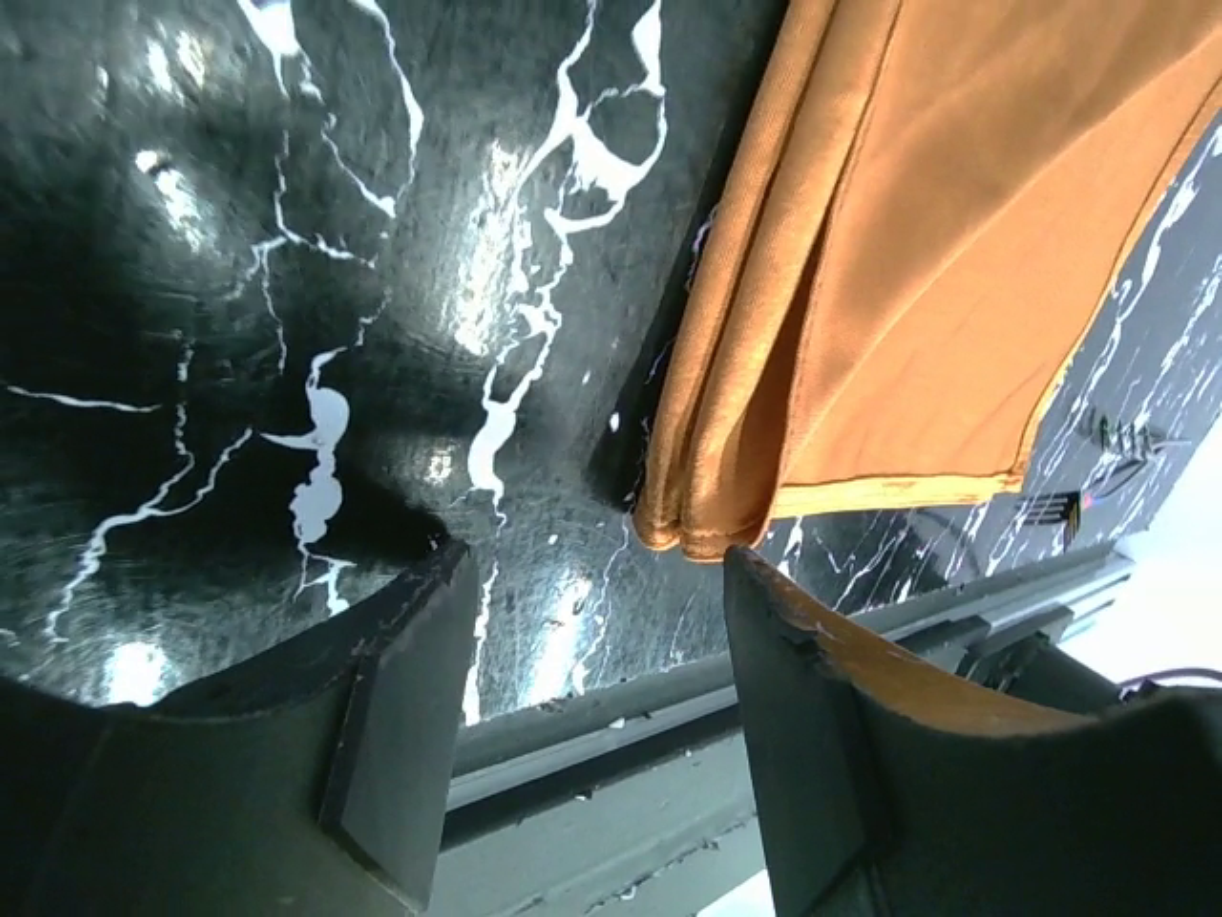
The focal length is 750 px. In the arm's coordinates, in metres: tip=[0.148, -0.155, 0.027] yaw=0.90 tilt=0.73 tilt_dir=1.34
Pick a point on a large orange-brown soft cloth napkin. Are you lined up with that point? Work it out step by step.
Large orange-brown soft cloth napkin: at (951, 170)
Where the gripper would land if lowered straight down: (545, 512)
Error right in the image ~ 0.121 m
Error up in the image ~ 0.059 m
Image right, in the arm's axes = (cos(yaw), sin(yaw)) = (cos(0.90), sin(0.90)) = (0.622, 0.783)
Image up, in the arm's axes = (-sin(yaw), cos(yaw)) = (-0.783, 0.622)
Move = error right * image right + error up * image up = 0.121 * (0.622, 0.783) + 0.059 * (-0.783, 0.622) = (0.029, 0.131) m
New position = tip + move = (0.148, -0.155) + (0.029, 0.131) = (0.177, -0.024) m
Distance to move = sqrt(0.029**2 + 0.131**2) = 0.134 m
Lined up (within 0.02 m)? 0.134 >= 0.02, so no
